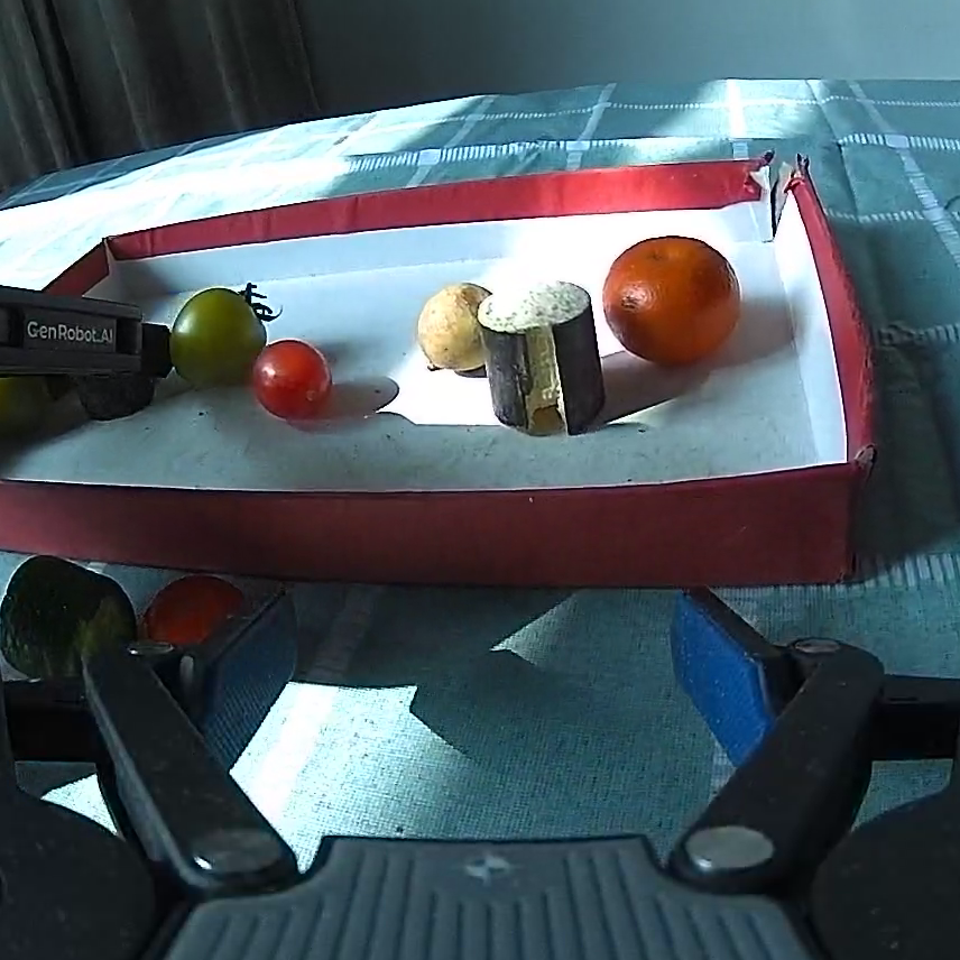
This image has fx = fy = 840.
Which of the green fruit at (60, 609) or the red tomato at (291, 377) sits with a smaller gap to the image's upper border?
the red tomato
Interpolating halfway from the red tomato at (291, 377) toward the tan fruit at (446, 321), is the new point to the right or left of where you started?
right
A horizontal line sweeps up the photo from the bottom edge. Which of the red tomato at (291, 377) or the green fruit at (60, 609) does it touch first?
the green fruit
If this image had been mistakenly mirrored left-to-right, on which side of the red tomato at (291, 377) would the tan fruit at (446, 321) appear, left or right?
left
